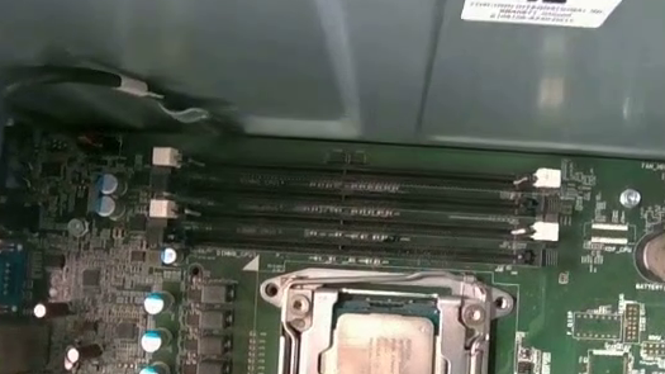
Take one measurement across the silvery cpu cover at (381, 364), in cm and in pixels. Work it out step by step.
True size ≈ 8.3 cm
Endpoints: (279, 358), (488, 371)
Apparent size = √((488 - 279)² + (371 - 358)²) = 209 px
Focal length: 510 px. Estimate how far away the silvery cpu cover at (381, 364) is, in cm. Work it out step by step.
Depth = focal length · true size / apparent size = 510 · 8.3 / 209 = 20.3 cm
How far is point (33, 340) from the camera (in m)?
0.195
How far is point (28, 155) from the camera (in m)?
0.206
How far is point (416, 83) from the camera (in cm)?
14.7
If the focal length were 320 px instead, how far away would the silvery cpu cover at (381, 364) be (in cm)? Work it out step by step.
Depth = focal length · true size / apparent size = 320 · 8.3 / 209 = 12.7 cm
